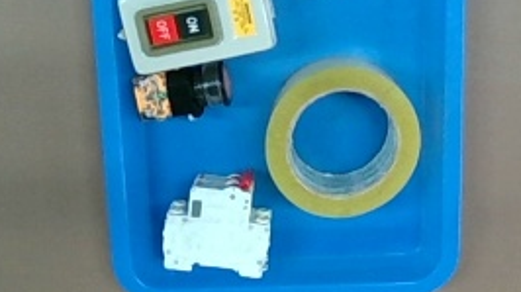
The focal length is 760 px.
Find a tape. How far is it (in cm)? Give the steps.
Location: (349, 194)
Edges: (343, 61), (343, 216)
Size in the image = 216 − 61 = 155 px
Physical size ≈ 11.4 cm
Depth = focal length × physical size ÷ size in the image = 760 × 11.4 ÷ 155 = 55.9 cm
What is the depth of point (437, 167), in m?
0.575
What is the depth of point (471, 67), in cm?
58.2
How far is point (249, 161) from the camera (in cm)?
59.2
